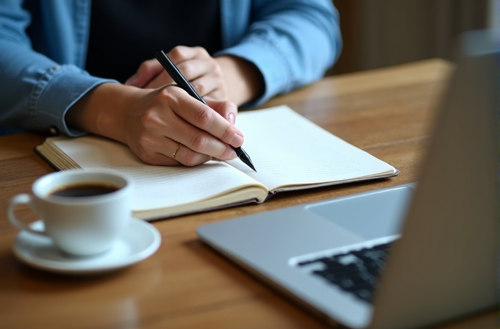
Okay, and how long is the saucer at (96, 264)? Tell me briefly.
I'd say 136 mm.

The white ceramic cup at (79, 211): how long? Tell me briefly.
113 mm, roughly.

